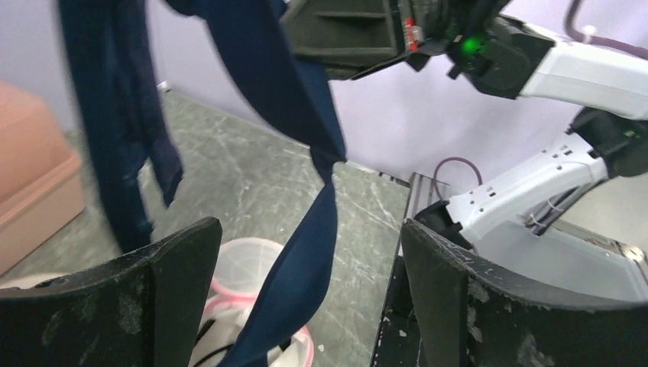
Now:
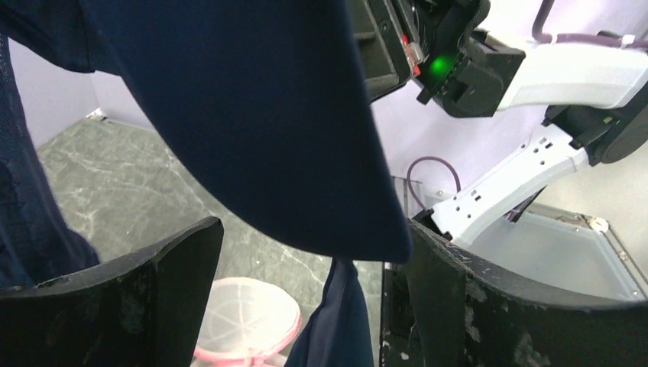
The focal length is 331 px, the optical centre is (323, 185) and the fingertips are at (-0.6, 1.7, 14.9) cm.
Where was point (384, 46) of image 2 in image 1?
[391, 25]
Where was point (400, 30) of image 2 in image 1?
[407, 13]
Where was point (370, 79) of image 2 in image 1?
[370, 48]
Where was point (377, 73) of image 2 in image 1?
[378, 45]
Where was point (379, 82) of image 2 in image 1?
[377, 51]
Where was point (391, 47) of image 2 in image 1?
[397, 27]
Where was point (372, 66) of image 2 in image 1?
[376, 40]
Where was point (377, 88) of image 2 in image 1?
[377, 56]
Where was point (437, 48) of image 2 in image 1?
[468, 30]
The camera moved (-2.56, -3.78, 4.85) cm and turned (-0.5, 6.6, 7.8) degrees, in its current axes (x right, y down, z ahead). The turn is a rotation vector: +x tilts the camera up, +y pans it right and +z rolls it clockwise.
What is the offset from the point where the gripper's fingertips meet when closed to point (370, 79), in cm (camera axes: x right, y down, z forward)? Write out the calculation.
Same point in image 1: (370, 48)
Lens distortion: small
Corrected for the turn = (370, 48) rotated by (0.5, -6.6, -7.8) degrees = (313, 43)
Parallax in x = 313 - 370 = -57 px
Pixels from centre = 313 - 323 = -10 px
Depth = (focal length * move right - pixels from centre * move ahead) / parallax = (331 * (-2.56) - (-10) * 4.85) / (-57) = (-847.36 - (-48.5)) / (-57) = -798.86 / (-57) = 14.0 cm
Right of the camera = (x - centre x) * depth / focal length = (370 - 323) * 14.0 / 331 = 2.0 cm
Down from the camera = (y - centre y) * depth / focal length = (79 - 185) * 14.0 / 331 = -4.5 cm
From the fingertips = (right, down, depth) - fingertips = (2.0, -4.5, 14.0) - (-0.6, 1.7, 14.9) = (2.6, -6.2, -0.9) cm
Would the fingertips close on that exact spot? no
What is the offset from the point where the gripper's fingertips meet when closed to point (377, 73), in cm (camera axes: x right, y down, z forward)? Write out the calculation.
Same point in image 1: (378, 45)
Lens distortion: small
Corrected for the turn = (378, 45) rotated by (0.5, -6.6, -7.8) degrees = (320, 39)
Parallax in x = 320 - 377 = -57 px
Pixels from centre = 320 - 323 = -3 px
Depth = (focal length * move right - pixels from centre * move ahead) / parallax = (331 * (-2.56) - (-3) * 4.85) / (-57) = (-847.36 - (-14.55)) / (-57) = -832.81 / (-57) = 14.6 cm
Right of the camera = (x - centre x) * depth / focal length = (377 - 323) * 14.6 / 331 = 2.4 cm
Down from the camera = (y - centre y) * depth / focal length = (73 - 185) * 14.6 / 331 = -4.9 cm
From the fingertips = (right, down, depth) - fingertips = (2.4, -4.9, 14.6) - (-0.6, 1.7, 14.9) = (3.0, -6.6, -0.3) cm
Would the fingertips close on that exact spot? no
